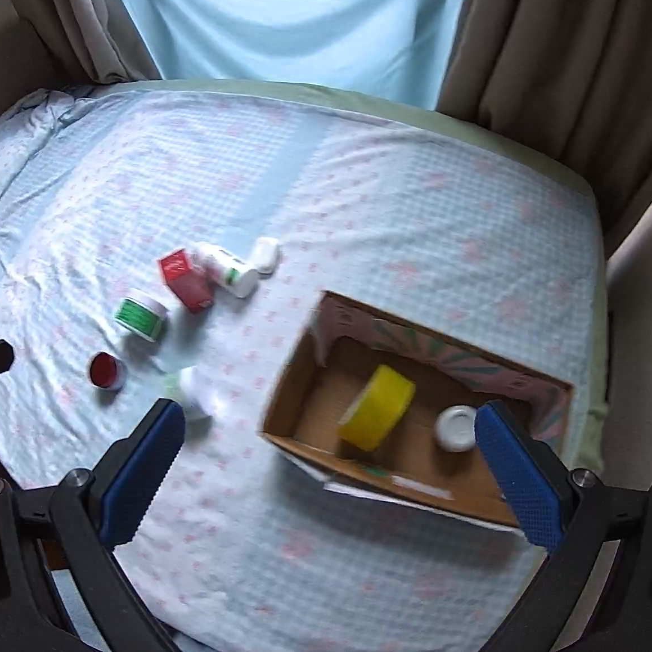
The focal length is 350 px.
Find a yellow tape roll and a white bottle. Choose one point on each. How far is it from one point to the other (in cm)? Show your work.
Yellow tape roll: at (377, 416), depth ≈ 31.7 cm
White bottle: at (228, 270), depth ≈ 43.6 cm
Gap in the image plane ≈ 23.2 cm
Depth gap = 43.6 − 31.7 = 11.9 cm
Total distance = √(gap in the image plane² + depth gap²) = √(23.2² + 11.9²) = 26.1 cm
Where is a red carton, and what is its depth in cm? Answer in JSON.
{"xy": [186, 281], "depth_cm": 39.6}
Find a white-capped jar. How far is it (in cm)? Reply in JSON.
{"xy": [456, 427], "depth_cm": 33.9}
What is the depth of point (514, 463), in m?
0.08
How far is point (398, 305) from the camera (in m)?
0.44
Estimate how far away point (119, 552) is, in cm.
31.3
